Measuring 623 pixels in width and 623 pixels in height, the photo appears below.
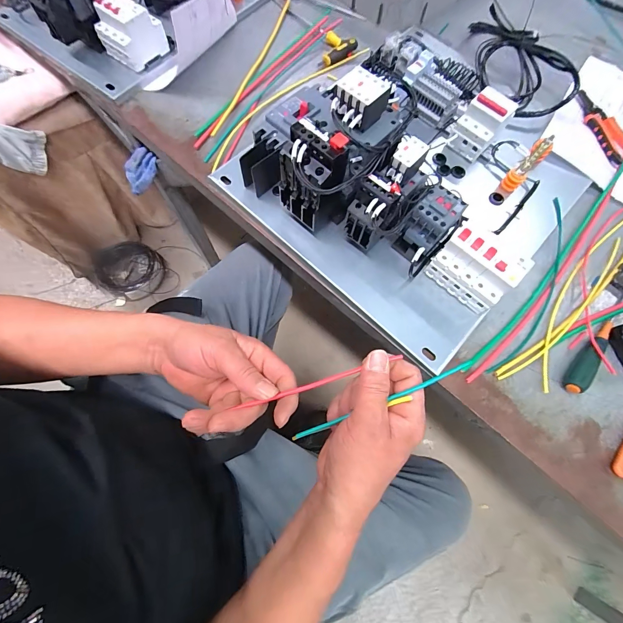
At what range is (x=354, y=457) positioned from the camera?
24.7 cm

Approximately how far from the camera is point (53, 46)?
20.67 inches

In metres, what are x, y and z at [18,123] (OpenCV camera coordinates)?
(-0.641, -0.413, 0.701)

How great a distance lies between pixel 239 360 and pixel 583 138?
2.161ft

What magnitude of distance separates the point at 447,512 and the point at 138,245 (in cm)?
111.5

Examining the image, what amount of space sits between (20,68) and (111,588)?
1055 millimetres

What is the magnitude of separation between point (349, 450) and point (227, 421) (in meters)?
0.101

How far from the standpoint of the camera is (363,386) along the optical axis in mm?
269

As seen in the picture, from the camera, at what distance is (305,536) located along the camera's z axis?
0.866 feet

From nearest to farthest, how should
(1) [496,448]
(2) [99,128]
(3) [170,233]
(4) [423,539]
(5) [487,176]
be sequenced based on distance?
1. (4) [423,539]
2. (5) [487,176]
3. (2) [99,128]
4. (1) [496,448]
5. (3) [170,233]

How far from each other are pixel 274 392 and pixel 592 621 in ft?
3.871

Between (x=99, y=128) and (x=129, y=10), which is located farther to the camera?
(x=99, y=128)

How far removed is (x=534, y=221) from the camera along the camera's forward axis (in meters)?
0.476

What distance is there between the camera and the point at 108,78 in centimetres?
52.9

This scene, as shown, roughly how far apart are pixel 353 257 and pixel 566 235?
0.324 meters

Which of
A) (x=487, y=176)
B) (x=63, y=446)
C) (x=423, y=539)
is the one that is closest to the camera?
(x=63, y=446)

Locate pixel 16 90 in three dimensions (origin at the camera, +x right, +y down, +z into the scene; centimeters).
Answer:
(-63.8, -47.9, 69.2)

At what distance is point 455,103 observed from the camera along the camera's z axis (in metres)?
0.500

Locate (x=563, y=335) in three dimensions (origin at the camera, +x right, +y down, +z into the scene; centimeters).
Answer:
(33.5, 3.2, 42.6)

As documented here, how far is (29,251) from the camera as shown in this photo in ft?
3.743

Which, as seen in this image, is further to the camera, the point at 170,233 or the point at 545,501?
the point at 170,233

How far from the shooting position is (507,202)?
1.595 ft

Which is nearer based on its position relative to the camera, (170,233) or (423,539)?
(423,539)
